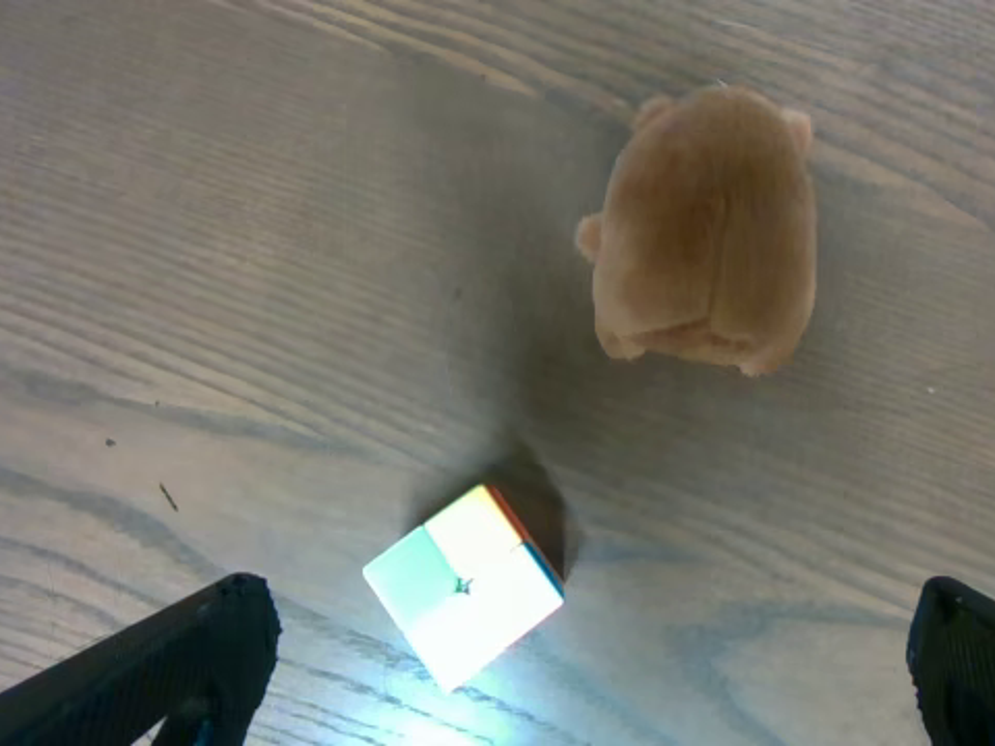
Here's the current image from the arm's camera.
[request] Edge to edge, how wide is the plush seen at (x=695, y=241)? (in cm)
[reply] 9.8 centimetres
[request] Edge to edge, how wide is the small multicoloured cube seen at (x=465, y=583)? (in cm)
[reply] 5.0 centimetres
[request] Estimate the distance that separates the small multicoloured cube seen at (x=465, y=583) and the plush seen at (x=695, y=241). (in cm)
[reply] 13.8 centimetres
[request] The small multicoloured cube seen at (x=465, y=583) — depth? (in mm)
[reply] 224 millimetres
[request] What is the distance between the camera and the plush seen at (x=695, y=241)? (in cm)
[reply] 22.7 centimetres
